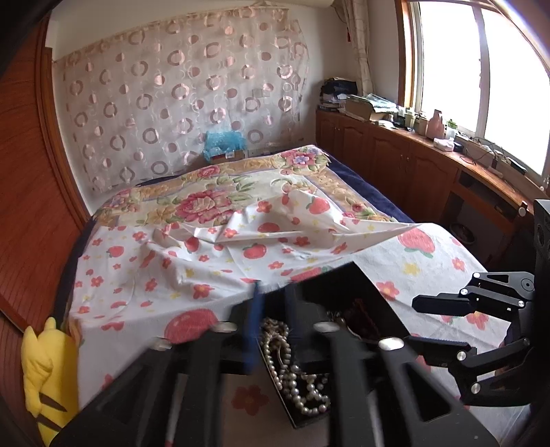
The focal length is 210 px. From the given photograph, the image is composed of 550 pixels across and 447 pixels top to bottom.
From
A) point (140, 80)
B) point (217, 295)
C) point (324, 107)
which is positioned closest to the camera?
point (217, 295)

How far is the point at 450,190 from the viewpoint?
0.915 m

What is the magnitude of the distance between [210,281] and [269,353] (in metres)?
0.352

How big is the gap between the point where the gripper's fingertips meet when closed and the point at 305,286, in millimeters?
87

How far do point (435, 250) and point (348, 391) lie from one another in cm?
36.7

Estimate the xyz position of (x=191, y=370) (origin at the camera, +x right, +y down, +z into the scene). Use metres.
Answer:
(-0.028, 0.045, 0.055)

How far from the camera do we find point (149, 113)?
1.336 m

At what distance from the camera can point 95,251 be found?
62.5cm

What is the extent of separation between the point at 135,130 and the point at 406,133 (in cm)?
215.2

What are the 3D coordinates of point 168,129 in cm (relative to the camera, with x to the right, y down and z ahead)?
(-91.8, -90.3, 149.6)

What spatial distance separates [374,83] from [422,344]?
222.9cm

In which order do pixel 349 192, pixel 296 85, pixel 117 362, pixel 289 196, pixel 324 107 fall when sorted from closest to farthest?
1. pixel 117 362
2. pixel 289 196
3. pixel 349 192
4. pixel 296 85
5. pixel 324 107

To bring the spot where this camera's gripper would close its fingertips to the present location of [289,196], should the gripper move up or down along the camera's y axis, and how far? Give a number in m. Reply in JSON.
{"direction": "up", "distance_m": 0.179}

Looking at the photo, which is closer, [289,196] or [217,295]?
[217,295]

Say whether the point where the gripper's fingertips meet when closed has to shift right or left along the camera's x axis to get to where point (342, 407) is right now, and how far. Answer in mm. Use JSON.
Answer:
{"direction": "right", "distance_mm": 19}

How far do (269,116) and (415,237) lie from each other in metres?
1.841

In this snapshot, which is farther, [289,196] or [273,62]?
[273,62]

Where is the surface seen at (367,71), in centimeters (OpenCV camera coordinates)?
(86.4, -151.3, 139.8)

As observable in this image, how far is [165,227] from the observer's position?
78.3 cm

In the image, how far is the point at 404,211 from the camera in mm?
1328

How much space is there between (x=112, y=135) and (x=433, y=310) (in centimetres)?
212.2

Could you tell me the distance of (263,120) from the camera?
177.5 cm

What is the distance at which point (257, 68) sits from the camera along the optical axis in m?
1.440

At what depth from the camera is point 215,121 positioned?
1658 millimetres

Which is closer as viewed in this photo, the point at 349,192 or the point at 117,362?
the point at 117,362

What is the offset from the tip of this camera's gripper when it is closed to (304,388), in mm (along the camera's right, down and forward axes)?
(28, 111, 29)

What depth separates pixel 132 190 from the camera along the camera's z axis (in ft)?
3.417
